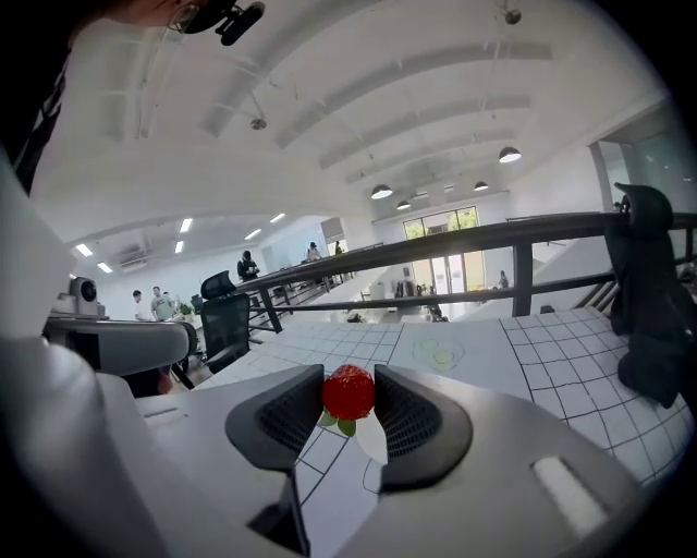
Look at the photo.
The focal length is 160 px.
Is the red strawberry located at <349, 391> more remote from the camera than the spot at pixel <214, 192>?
No.
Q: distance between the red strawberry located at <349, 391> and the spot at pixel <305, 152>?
4603 mm.
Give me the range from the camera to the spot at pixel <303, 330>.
691 mm.
